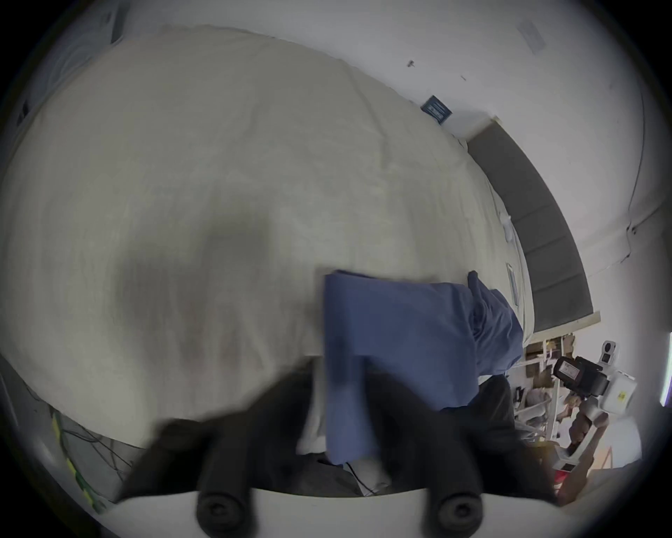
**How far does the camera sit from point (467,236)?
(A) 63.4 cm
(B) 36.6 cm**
(B) 36.6 cm

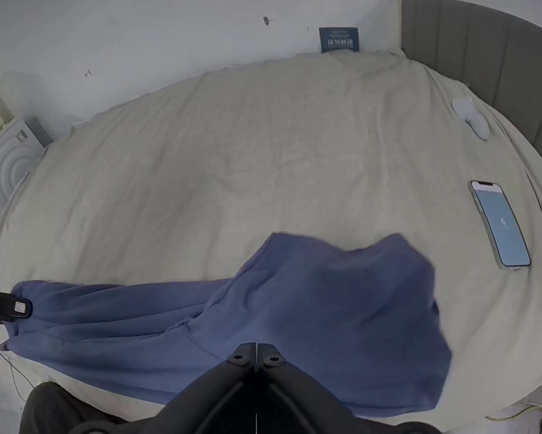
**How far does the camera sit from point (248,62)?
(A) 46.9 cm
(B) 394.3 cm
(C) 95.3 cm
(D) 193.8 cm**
(C) 95.3 cm

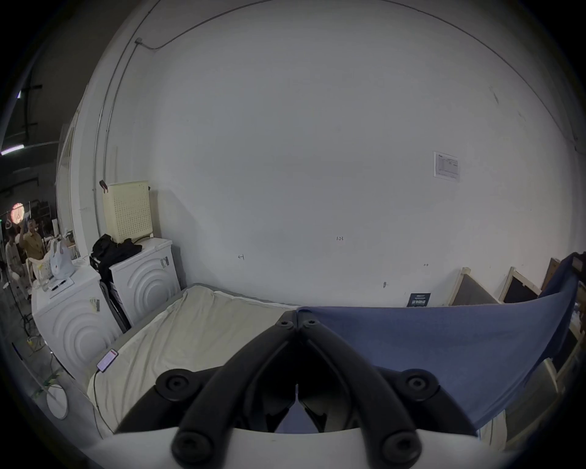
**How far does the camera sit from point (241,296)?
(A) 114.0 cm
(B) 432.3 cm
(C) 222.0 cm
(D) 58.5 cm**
(A) 114.0 cm

